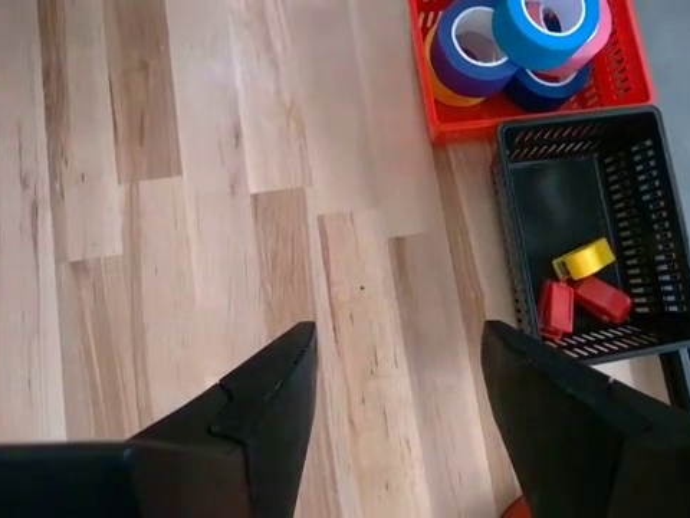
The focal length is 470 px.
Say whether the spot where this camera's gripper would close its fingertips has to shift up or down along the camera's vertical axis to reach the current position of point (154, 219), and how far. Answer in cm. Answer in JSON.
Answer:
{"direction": "up", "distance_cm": 4.5}

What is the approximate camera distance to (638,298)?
316 mm

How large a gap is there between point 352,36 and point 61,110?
21.5cm

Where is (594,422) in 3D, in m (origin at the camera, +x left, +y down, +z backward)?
(-0.034, 0.022, -0.062)

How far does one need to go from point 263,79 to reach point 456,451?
29.5 cm

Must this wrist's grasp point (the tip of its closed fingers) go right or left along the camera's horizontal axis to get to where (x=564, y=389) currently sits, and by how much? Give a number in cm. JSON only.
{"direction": "right", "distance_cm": 1.9}

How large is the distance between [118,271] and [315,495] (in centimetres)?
19.7

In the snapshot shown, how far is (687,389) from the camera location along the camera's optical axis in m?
0.305

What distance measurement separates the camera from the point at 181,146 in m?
0.329

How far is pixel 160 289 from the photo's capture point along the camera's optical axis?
31.4 centimetres

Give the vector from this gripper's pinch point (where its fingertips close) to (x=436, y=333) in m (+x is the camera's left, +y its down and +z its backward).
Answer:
(-0.049, 0.033, -0.212)

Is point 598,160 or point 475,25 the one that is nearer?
point 475,25

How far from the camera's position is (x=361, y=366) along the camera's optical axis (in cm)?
31.4

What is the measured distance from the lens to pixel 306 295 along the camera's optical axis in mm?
319

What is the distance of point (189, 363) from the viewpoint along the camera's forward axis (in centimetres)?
30.8

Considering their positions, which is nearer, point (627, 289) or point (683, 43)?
point (627, 289)

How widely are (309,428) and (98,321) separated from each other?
26.4 cm

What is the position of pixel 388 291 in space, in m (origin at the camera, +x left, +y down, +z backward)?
(-0.031, 0.023, -0.323)

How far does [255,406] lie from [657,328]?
1.060ft

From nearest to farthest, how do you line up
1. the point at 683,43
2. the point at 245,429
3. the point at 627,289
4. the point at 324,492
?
the point at 245,429, the point at 324,492, the point at 627,289, the point at 683,43

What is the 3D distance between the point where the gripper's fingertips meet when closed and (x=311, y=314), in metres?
0.213

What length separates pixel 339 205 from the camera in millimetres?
330

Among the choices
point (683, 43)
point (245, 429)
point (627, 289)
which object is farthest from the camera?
point (683, 43)

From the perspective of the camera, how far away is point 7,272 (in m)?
0.309

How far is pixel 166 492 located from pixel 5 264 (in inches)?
13.44

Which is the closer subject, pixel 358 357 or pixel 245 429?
pixel 245 429

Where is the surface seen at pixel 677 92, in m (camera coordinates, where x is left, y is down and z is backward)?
(-0.984, -0.491, -1.317)
